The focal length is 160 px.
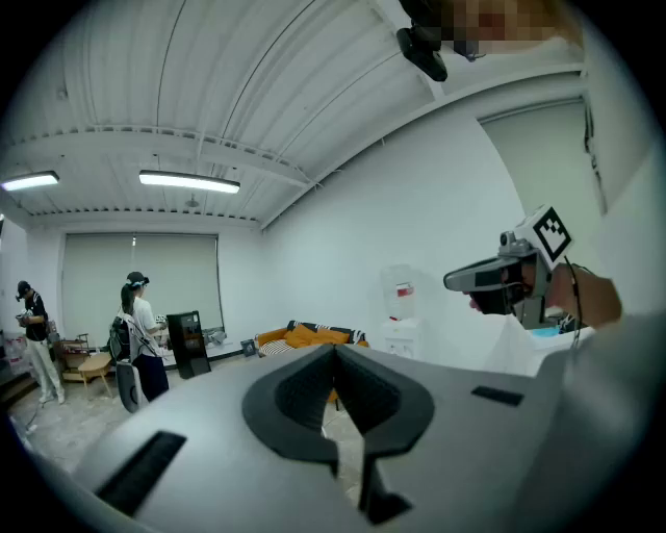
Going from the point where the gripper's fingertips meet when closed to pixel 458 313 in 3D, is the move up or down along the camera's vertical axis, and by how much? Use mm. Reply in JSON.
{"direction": "down", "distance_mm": 357}

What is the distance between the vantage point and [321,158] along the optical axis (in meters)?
1.941

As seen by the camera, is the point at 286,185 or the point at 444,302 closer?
the point at 444,302

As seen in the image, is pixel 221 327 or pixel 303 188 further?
pixel 221 327

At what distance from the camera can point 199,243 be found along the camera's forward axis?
2.787m

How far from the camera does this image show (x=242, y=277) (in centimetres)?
328.1

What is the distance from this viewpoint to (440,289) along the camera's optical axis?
123.8 centimetres

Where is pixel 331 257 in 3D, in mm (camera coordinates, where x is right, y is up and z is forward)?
(-18, 128, 2156)

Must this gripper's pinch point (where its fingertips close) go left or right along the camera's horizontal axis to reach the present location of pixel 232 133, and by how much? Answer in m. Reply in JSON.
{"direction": "left", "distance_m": 1.101}

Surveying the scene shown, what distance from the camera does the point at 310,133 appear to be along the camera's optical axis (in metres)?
1.492

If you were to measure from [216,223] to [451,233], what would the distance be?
4030 mm

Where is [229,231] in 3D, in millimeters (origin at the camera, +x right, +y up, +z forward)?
(-2363, 809, 3176)

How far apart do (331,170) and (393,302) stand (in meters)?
1.818

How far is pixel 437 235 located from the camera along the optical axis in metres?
1.246

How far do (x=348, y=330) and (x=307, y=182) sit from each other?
218.0 centimetres

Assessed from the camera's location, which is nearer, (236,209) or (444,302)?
(444,302)

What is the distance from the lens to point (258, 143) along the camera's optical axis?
1.471m

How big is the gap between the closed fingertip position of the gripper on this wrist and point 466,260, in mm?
1480

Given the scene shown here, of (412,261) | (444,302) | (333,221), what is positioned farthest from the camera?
(333,221)

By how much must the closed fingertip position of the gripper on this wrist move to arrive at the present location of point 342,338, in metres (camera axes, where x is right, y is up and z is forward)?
(0.118, -0.836, 1.723)

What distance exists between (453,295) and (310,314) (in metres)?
2.044

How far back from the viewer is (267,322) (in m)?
3.474

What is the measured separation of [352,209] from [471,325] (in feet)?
5.784

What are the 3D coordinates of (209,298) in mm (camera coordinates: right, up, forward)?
(-2609, -667, 2802)

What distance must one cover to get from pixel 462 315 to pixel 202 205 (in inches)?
162.92

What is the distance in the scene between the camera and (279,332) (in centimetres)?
267.5

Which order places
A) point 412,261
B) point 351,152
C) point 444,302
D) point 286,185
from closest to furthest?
point 444,302, point 412,261, point 351,152, point 286,185
